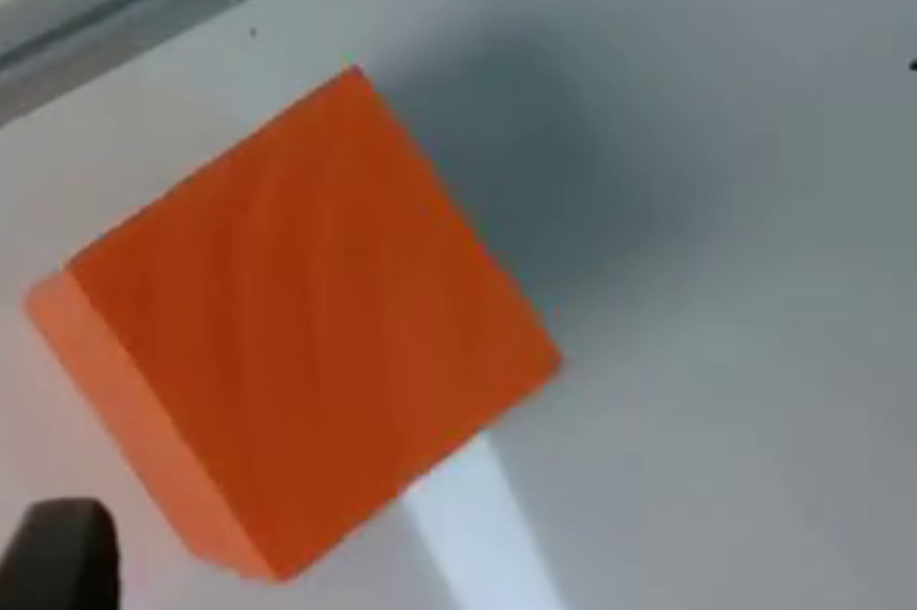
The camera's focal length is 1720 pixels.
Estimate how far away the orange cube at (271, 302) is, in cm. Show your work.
Actual span ≈ 4.9 cm
Edge pixels: (184, 180), (404, 489)
Span in the image = sqrt((404 - 184)^2 + (489 - 180)^2) = 379 px
Depth = focal length * actual span / span in the image = 1720 * 4.9 / 379 = 22.2 cm
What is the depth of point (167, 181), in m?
0.28
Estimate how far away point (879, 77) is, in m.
0.31
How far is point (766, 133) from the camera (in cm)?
30.5
